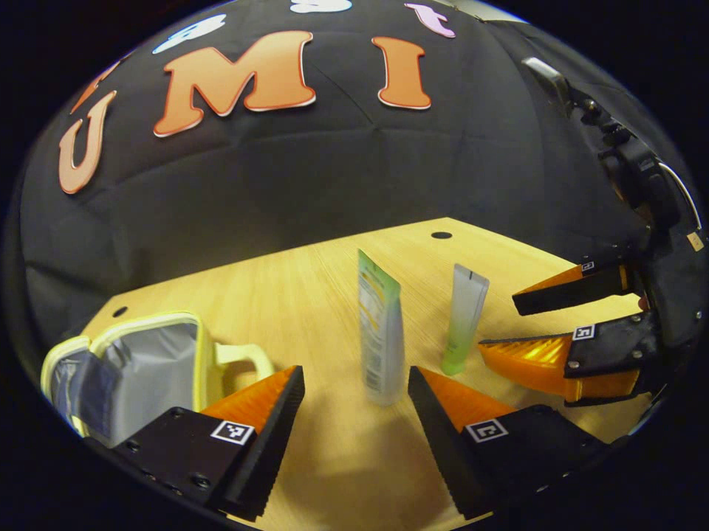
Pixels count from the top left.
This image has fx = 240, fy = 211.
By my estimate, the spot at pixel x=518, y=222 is 786 mm from the camera.
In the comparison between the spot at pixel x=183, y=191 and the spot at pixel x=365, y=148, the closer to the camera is the spot at pixel x=183, y=191.
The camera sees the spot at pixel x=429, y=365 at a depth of 227 mm.
